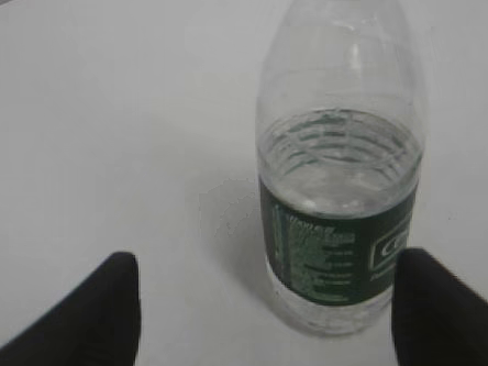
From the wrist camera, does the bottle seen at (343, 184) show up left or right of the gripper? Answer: Right.
